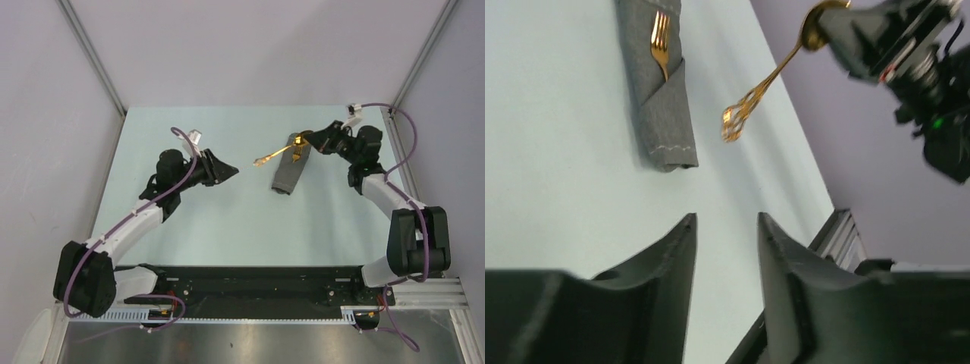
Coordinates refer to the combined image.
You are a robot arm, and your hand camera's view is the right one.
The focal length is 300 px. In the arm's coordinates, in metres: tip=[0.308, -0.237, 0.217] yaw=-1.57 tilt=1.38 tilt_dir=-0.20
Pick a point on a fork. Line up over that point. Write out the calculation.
Fork: pixel (661, 45)
Going straight down, the gripper lands at: (577, 259)
Error right in the picture ≈ 0.045 m
Error up in the picture ≈ 0.293 m
Picture right, in the arm's axes = (cos(yaw), sin(yaw)) = (cos(-1.57), sin(-1.57)) = (0.001, -1.000)
Picture up, in the arm's axes = (-sin(yaw), cos(yaw)) = (1.000, 0.001)
Move = error right * picture right + error up * picture up = 0.045 * (0.001, -1.000) + 0.293 * (1.000, 0.001) = (0.293, -0.045) m
New position = tip + move = (0.308, -0.237) + (0.293, -0.045) = (0.601, -0.282) m
Length of the move = sqrt(0.293^2 + (-0.045)^2) = 0.296 m
Lined up before the move (within 0.02 m)? 0.296 >= 0.02, so no
